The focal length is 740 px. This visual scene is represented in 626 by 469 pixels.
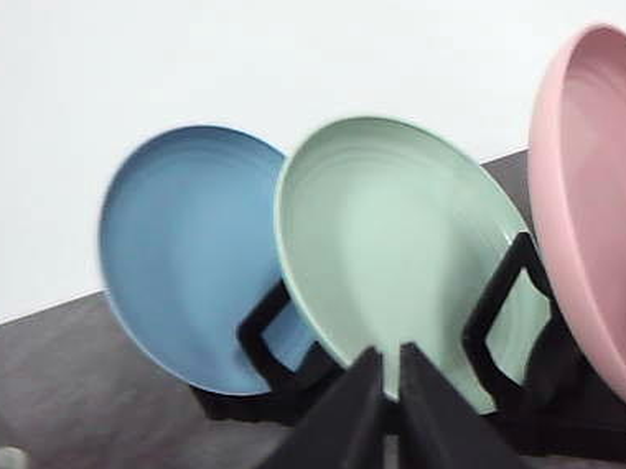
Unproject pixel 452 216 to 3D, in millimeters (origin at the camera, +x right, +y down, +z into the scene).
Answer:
(95, -12, 503)

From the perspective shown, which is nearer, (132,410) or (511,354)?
(511,354)

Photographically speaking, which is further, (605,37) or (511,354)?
(511,354)

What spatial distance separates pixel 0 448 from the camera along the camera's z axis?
0.414 metres

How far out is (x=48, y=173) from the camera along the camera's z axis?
83.9 centimetres

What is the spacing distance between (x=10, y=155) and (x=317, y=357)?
474 millimetres

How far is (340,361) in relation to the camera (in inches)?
15.40

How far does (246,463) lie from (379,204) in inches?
7.54

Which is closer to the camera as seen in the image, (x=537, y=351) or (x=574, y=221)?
(x=574, y=221)

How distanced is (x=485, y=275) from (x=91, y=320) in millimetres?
482

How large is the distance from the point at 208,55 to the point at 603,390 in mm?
516

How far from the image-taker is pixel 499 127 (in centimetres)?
74.7

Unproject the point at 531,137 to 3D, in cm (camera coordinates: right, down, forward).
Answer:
(9.4, -4.2, 31.4)

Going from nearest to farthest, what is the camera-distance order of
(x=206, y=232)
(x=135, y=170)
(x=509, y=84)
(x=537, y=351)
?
(x=537, y=351), (x=135, y=170), (x=206, y=232), (x=509, y=84)

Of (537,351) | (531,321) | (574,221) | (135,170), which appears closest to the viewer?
(574,221)

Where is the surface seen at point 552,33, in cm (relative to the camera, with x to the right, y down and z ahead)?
(23.3, -19.6, 69.9)

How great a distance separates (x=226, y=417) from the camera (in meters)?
0.558

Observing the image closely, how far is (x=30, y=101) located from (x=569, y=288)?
66.8 cm

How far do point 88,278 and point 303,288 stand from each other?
545 millimetres

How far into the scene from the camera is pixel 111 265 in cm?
49.3

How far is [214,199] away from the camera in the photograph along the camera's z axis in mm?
572

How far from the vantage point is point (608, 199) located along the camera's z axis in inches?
15.25

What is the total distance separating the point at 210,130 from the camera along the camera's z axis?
566 millimetres
